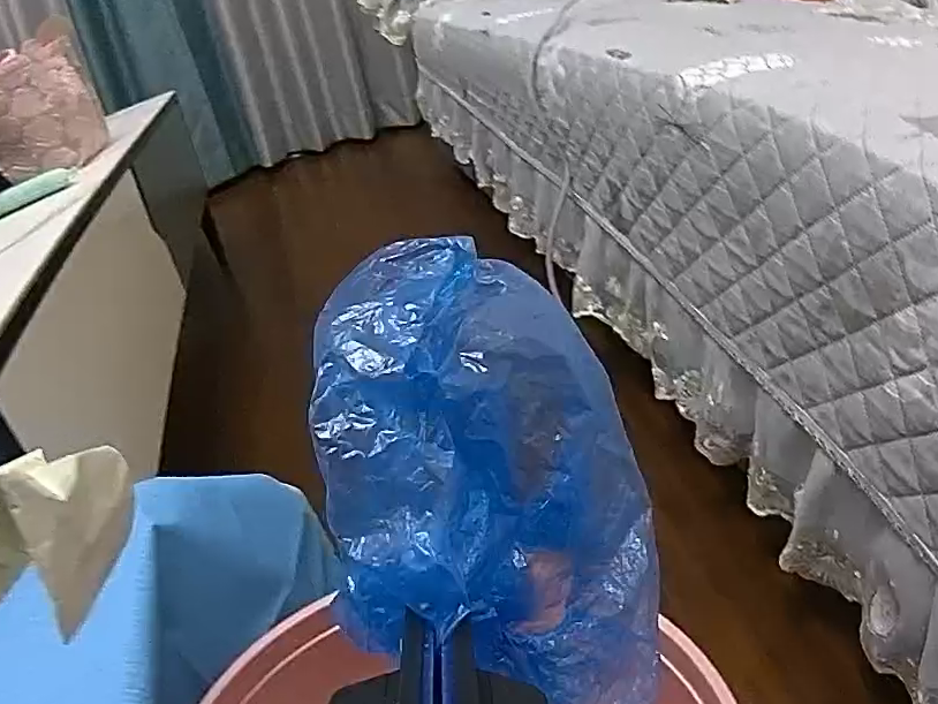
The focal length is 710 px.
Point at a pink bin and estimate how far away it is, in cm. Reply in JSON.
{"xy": [309, 664], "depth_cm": 33.7}
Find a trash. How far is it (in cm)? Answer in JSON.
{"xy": [469, 440], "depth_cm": 11.7}
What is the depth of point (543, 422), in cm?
12.1
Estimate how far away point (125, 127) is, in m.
0.96
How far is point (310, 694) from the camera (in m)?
0.34
